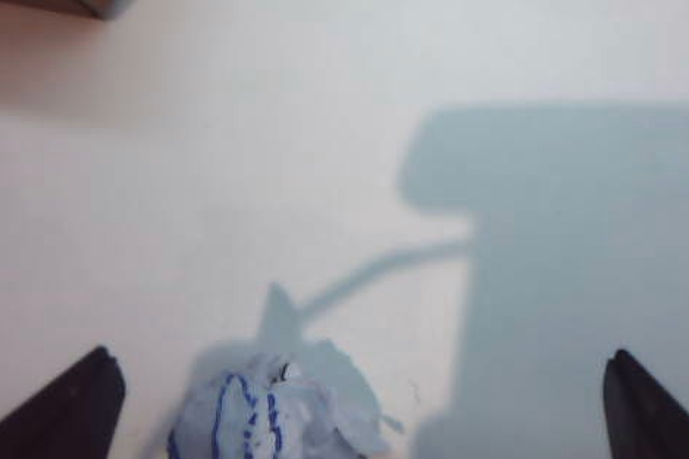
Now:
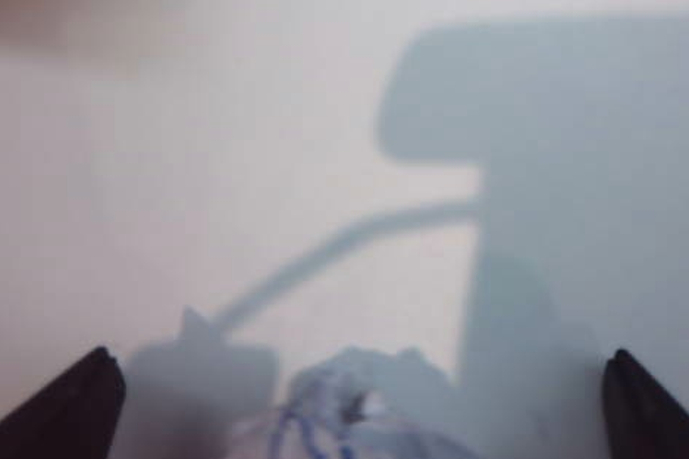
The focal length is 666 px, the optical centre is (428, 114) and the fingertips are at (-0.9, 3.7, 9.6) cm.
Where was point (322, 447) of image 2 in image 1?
[254, 394]
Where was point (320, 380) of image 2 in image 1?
[259, 358]
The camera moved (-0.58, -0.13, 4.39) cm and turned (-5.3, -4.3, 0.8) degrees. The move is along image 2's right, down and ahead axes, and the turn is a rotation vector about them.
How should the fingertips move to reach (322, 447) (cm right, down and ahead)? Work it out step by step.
In image 1: (254, 394)
Lens distortion: small
Corrected for the turn = (254, 394) rotated by (5.3, 4.3, -0.8) degrees = (315, 322)
Disparity in y = 322 − 447 = -125 px
Pixels from centre = 322 − 114 = 208 px
Depth = (focal length × move down − pixels from centre × move ahead) ÷ disparity = (666 × (-0.13) − 208 × 4.39) ÷ (-125) = (-86.58 − 913.12) ÷ (-125) = -999.7 ÷ (-125) = 8.0 cm
Right of the camera = (x − centre x) × depth ÷ focal length = (322 − 428) × 8.0 ÷ 666 = -1.3 cm
Down from the camera = (y − centre y) × depth ÷ focal length = (447 − 114) × 8.0 ÷ 666 = 4.0 cm
From the fingertips = (right, down, depth) − fingertips = (-1.3, 4.0, 8.0) − (-0.9, 3.7, 9.6) = (-0.4, 0.3, -1.6) cm
Between the fingers? yes
